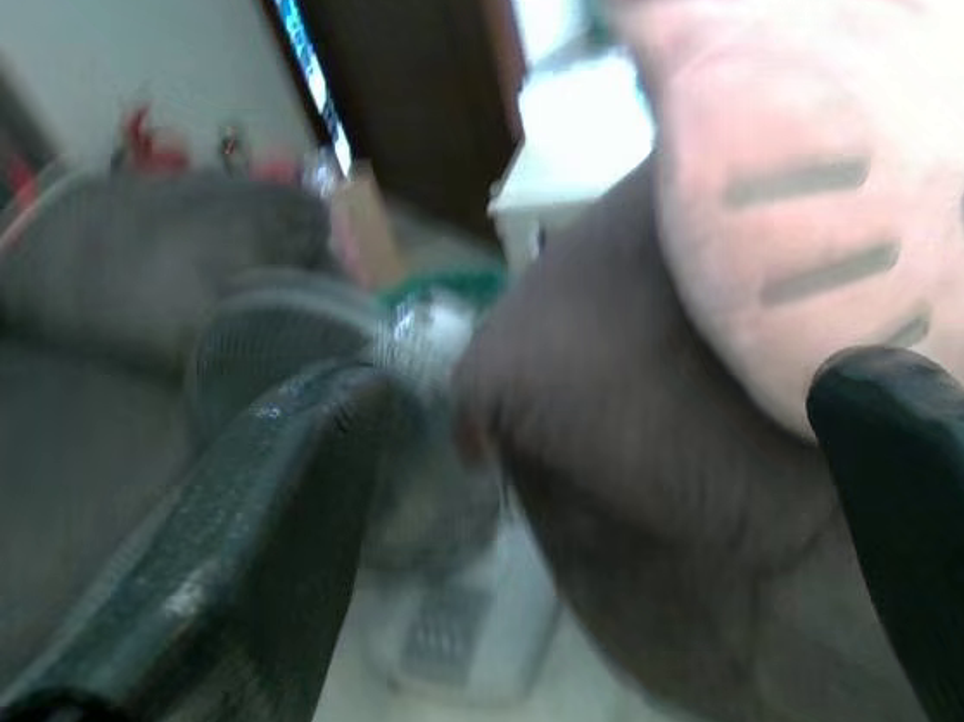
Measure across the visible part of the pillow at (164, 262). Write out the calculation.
True size ~ 23.0 cm
Endpoints: (164, 178), (164, 370)
Size in the image = 370 - 178 = 192 px
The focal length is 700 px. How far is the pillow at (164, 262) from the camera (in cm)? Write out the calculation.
Depth = focal length * true size / size in the image = 700 * 23.0 / 192 = 83.9 cm
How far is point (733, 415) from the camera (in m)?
0.41
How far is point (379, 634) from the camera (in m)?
0.89
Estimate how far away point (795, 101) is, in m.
0.34
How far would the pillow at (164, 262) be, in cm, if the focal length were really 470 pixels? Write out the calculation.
Depth = focal length * true size / size in the image = 470 * 23.0 / 192 = 56.3 cm
